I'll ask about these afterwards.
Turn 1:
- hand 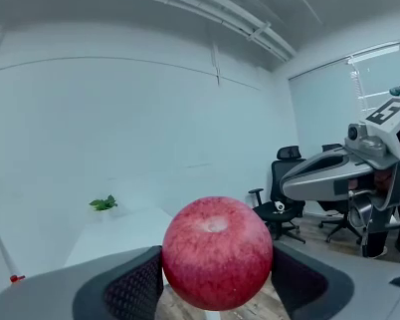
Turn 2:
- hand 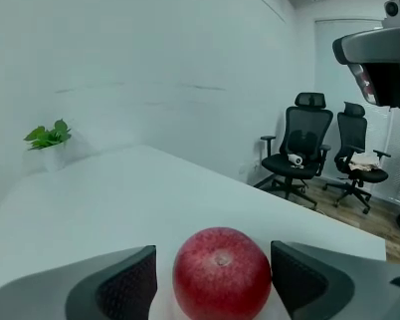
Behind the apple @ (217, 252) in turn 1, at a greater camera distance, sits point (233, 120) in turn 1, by 1.8m.
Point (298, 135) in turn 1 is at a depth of 2.3m.
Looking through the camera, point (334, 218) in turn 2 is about 1.1m away.
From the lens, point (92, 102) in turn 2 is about 0.6m away.
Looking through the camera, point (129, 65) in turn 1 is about 1.3m away.
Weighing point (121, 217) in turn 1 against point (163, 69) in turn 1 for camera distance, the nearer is point (121, 217) in turn 1.
